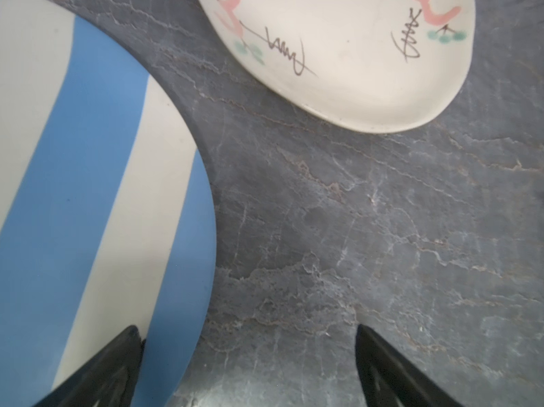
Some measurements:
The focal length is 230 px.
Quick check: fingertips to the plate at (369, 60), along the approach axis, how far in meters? 0.110 m
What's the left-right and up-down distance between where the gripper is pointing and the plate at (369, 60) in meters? right 0.080 m, up 0.099 m
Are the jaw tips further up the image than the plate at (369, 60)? no
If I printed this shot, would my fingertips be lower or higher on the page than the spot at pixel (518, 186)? lower
